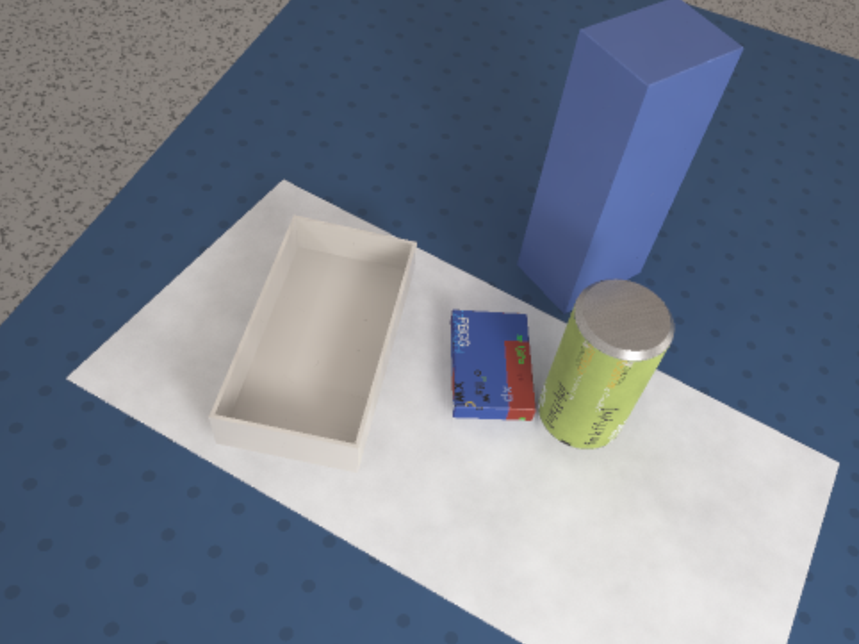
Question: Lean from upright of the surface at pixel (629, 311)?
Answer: 90 deg

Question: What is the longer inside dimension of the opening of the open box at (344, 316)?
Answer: 18.6 cm

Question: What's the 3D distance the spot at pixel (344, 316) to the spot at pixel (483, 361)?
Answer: 11.6 cm

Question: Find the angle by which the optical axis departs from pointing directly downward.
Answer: 38 deg

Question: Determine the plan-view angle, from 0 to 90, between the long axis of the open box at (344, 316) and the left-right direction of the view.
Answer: 79 deg

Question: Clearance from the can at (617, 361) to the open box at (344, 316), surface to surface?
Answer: 11.8 cm

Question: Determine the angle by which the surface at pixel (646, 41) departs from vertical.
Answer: 90 deg

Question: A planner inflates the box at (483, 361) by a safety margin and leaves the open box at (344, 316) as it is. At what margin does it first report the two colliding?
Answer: 3.9 cm

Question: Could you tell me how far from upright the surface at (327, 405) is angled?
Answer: 90 deg

